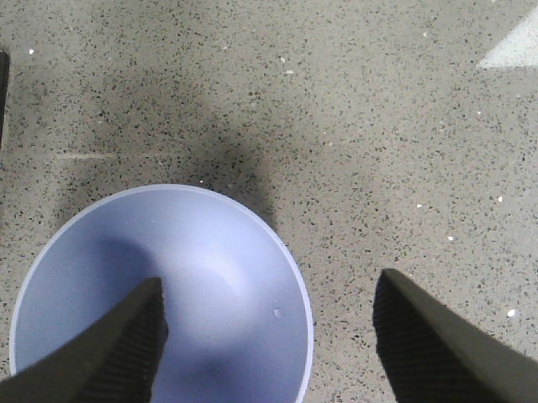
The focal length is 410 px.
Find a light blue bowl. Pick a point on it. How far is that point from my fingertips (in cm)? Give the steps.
Where the fingertips would meet: pixel (274, 304), depth ≈ 11.7 cm
Light blue bowl: pixel (239, 346), depth ≈ 25.0 cm
Ahead = object depth − fingertip depth = 25.0 − 11.7 = 13.3 cm
Right of the fingertips ≈ -2.0 cm
Down from the fingertips ≈ 6.1 cm
Distance = √(ahead² + right² + down²) = √(13.3² + (-2.0)² + 6.1²) = 14.8 cm
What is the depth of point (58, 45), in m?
0.31
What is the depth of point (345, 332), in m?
0.27
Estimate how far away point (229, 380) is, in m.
0.24
